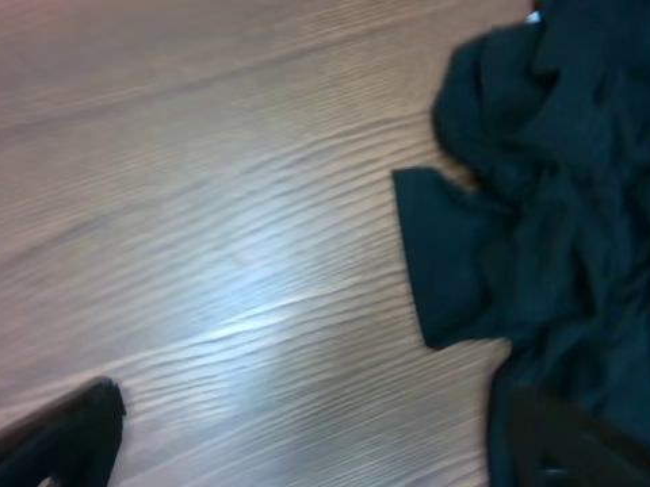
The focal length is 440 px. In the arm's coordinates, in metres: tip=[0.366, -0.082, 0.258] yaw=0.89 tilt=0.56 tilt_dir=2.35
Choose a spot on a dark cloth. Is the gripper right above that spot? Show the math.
Dark cloth: at (581, 261)
Spot straight below the gripper: (292, 325)
Error right in the image ≈ 0.229 m
Error up in the image ≈ 0.053 m
Image right, in the arm's axes = (cos(yaw), sin(yaw)) = (cos(0.89), sin(0.89)) = (0.629, 0.777)
Image up, in the arm's axes = (-sin(yaw), cos(yaw)) = (-0.777, 0.629)
Move = error right * image right + error up * image up = 0.229 * (0.629, 0.777) + 0.053 * (-0.777, 0.629) = (0.103, 0.211) m
New position = tip + move = (0.366, -0.082) + (0.103, 0.211) = (0.469, 0.129) m
Length of the move = sqrt(0.103^2 + 0.211^2) = 0.235 m
Lined up (within 0.02 m)? 0.235 >= 0.02, so no
